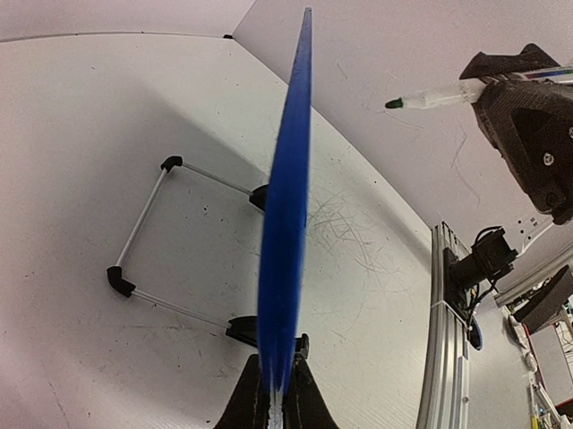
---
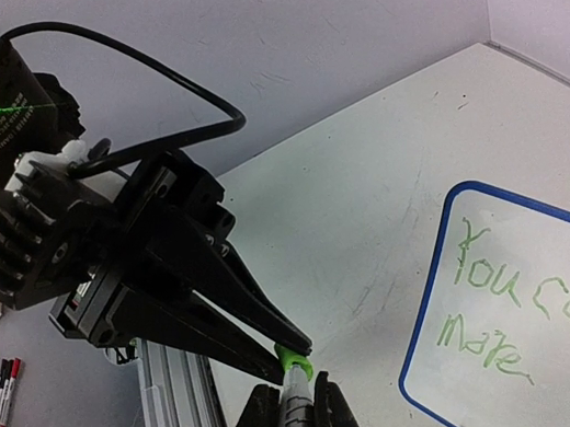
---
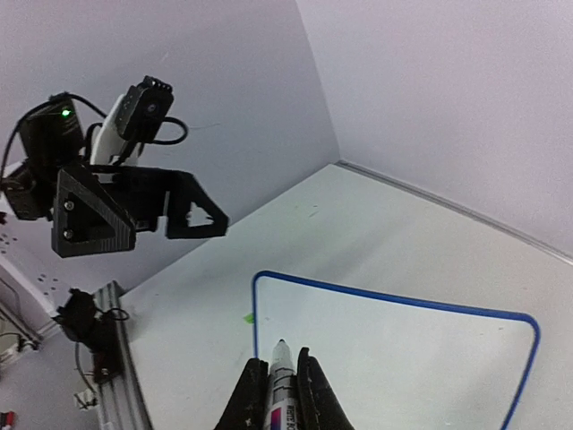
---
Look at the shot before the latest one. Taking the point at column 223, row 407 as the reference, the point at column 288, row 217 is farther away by 15.9 centimeters.
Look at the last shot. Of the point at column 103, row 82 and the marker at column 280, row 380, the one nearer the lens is the marker at column 280, row 380.
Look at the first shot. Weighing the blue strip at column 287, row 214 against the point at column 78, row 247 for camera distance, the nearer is the blue strip at column 287, row 214.
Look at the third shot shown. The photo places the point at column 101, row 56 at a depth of 51.2 centimeters.
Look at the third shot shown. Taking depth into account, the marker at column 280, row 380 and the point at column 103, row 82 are 67.3 centimeters apart.
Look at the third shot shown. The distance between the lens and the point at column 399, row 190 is 70.1 centimeters.
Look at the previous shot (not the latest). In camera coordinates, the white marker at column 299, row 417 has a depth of 7.7 centimeters.
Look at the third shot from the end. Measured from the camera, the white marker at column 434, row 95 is 10.2 centimeters away.
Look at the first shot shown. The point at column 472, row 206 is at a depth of 65.3 centimeters.
